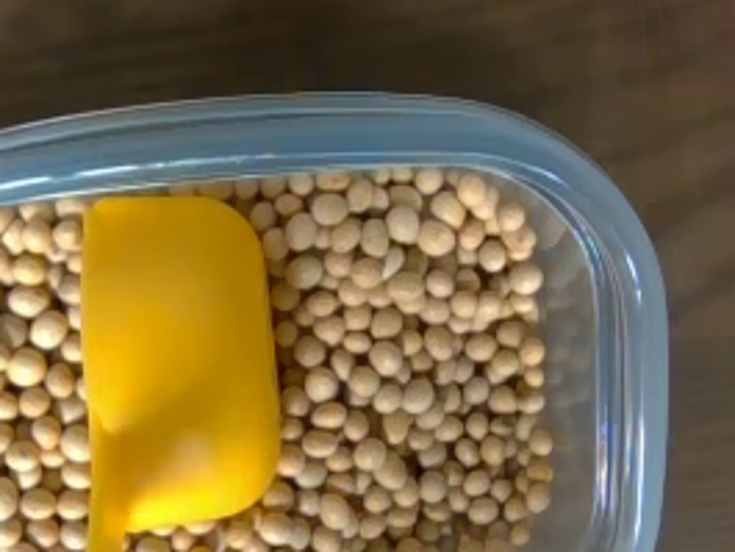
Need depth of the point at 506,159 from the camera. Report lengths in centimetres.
Depth: 15.5 cm.
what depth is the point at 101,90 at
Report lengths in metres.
It's 0.211 m away.
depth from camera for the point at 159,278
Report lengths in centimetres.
Approximately 15.4 cm.
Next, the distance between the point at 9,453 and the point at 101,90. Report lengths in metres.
Looks like 0.090 m.
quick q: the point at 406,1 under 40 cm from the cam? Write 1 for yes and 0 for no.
1
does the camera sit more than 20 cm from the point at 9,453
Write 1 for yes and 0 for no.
0
